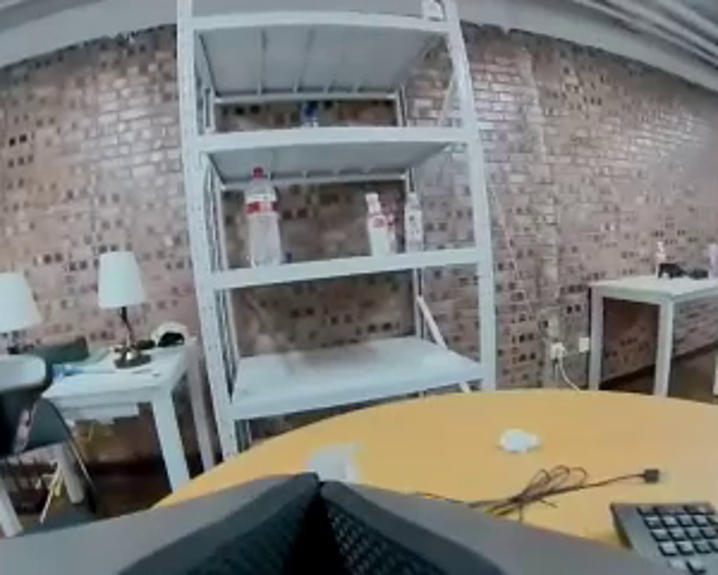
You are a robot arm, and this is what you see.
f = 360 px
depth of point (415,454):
0.50 meters
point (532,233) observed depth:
1.93 meters
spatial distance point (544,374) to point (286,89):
2.07 meters
